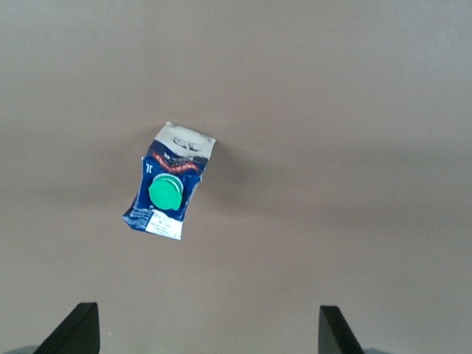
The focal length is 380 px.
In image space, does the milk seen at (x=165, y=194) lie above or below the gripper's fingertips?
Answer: above
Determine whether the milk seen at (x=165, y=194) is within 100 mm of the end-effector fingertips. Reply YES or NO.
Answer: NO
